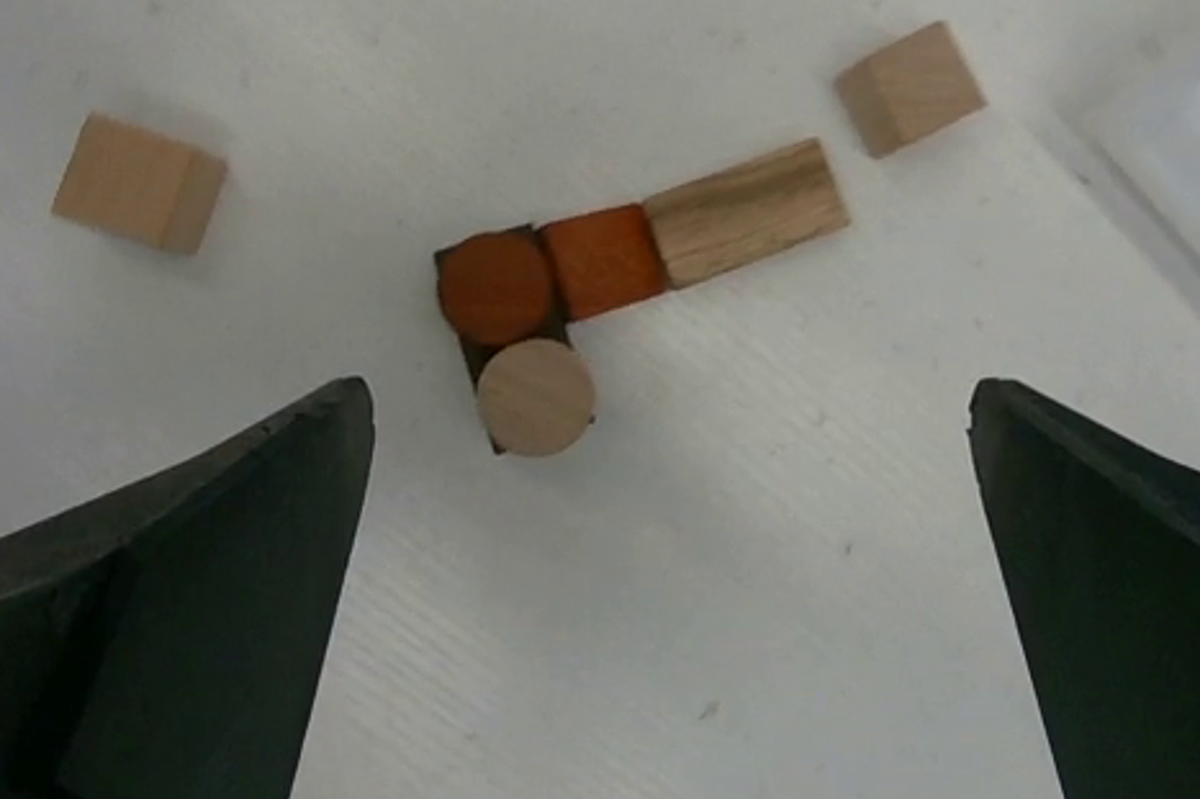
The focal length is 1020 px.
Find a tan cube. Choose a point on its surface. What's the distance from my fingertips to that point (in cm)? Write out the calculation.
Where the fingertips would meet: pixel (681, 376), depth ~ 14.9 cm
Tan cube: pixel (142, 186), depth ~ 26.9 cm
Forward = object depth - fingertip depth = 26.9 - 14.9 = 12.0 cm
Right of the fingertips ~ -14.6 cm
Down from the fingertips ~ -3.6 cm
Total distance = sqrt(forward**2 + right**2 + down**2) = sqrt(12.0**2 + (-14.6)**2 + (-3.6)**2) = 19.2 cm
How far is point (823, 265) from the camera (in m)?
0.324
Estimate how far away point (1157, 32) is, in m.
0.346
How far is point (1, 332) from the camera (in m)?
0.286
